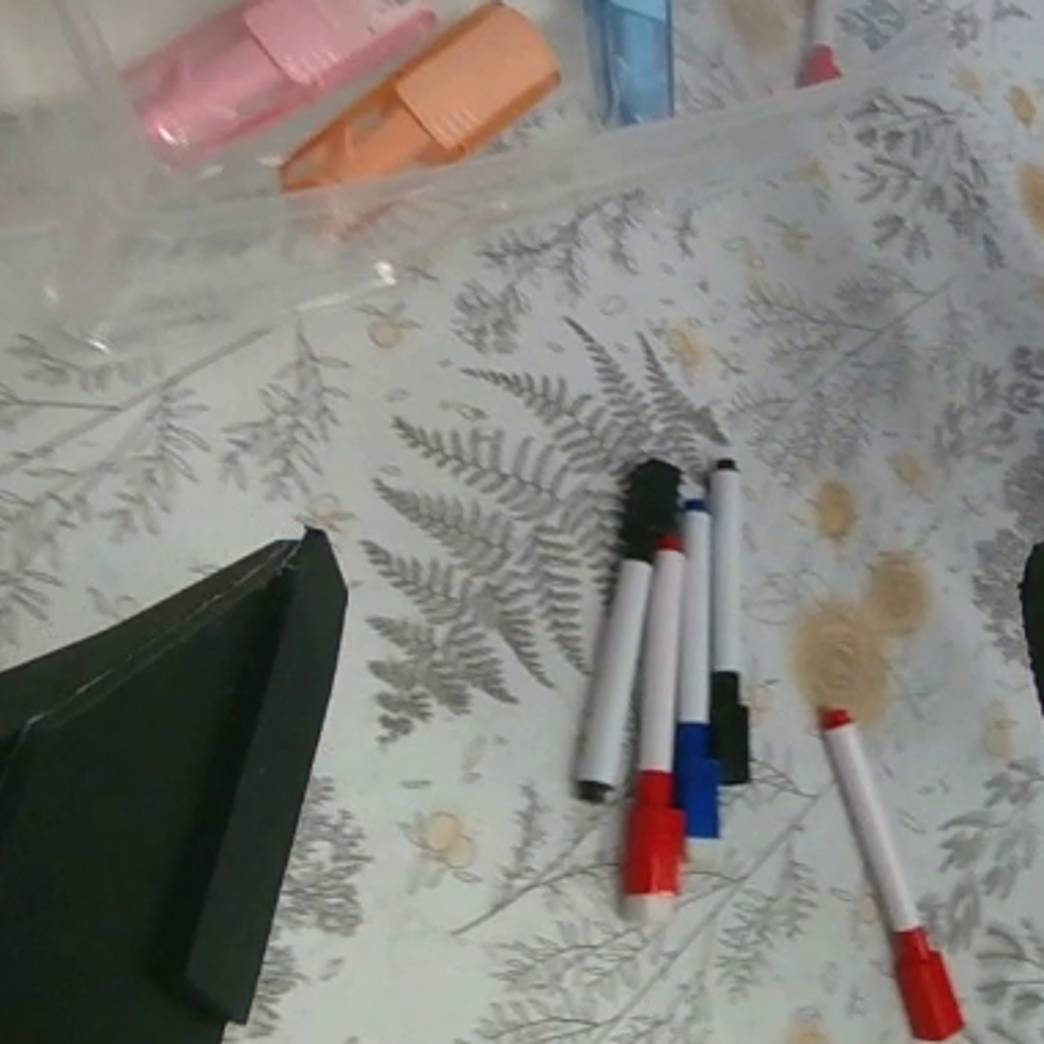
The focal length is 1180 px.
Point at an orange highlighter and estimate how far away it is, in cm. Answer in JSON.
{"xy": [456, 97], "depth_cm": 27.6}
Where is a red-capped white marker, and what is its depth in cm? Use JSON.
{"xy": [930, 1001], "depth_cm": 36.9}
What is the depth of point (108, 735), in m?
0.090
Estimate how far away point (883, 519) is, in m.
0.439
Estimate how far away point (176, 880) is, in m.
0.103
